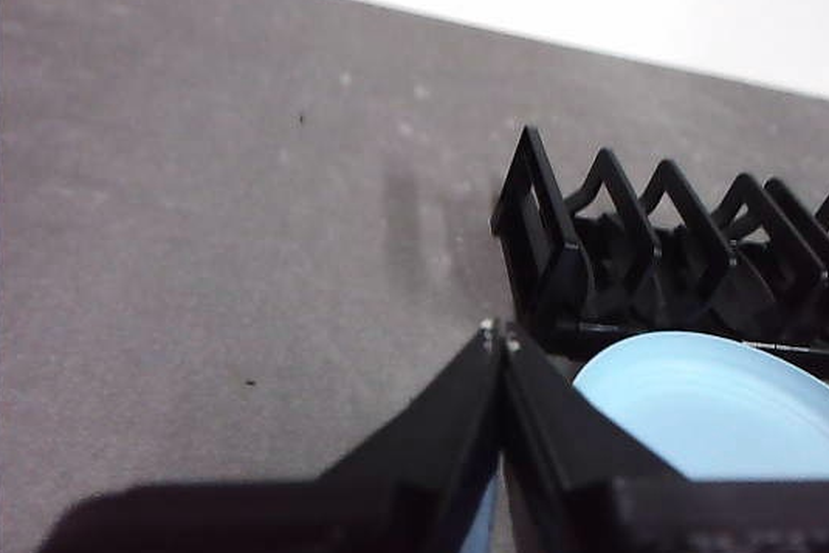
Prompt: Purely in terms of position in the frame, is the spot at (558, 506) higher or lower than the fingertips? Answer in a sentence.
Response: In the frame, the spot at (558, 506) appears lower than the fingertips.

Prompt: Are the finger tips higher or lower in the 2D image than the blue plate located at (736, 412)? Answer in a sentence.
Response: The finger tips are higher in the 2D image.

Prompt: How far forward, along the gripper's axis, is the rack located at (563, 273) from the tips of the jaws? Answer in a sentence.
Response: Looking down the gripper's axis, the fingertips are behind the rack located at (563, 273) by 7.9 inches.

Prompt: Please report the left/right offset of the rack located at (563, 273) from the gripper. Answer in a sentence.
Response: Taken left-right from the claw, the rack located at (563, 273) is located 1.2 inches to the right.

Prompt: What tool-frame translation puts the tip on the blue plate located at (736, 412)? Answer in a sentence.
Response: In the end effector's own frame, reaching the blue plate located at (736, 412) takes a move of 5.1 inches to the right, 6.7 inches down and 8.2 inches forward.

